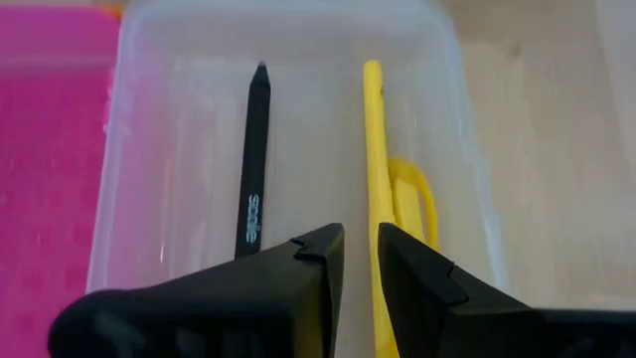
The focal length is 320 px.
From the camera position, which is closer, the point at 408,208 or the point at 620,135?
the point at 408,208

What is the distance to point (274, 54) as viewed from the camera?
167 millimetres

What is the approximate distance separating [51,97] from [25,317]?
0.330ft

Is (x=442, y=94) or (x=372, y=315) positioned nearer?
(x=372, y=315)

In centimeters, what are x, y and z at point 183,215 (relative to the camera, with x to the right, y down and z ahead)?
(-6.0, 1.4, 13.9)

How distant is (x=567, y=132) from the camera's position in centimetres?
16.7

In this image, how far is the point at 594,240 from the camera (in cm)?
15.1

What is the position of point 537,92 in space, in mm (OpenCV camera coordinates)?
(117, -49, 173)

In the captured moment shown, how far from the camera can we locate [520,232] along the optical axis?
150 mm

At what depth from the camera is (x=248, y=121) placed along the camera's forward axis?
0.495 ft

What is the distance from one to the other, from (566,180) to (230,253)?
166mm

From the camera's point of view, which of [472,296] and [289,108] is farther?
[289,108]

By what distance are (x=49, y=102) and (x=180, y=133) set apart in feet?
0.23

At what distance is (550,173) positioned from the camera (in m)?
0.16

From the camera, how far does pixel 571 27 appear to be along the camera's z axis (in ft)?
0.61

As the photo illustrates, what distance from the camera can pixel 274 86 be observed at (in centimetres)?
16.3

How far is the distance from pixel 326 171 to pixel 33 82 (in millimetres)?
151

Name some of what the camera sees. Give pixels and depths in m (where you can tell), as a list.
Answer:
- black pen (252,158): 0.146 m
- yellow pencil (371,139)
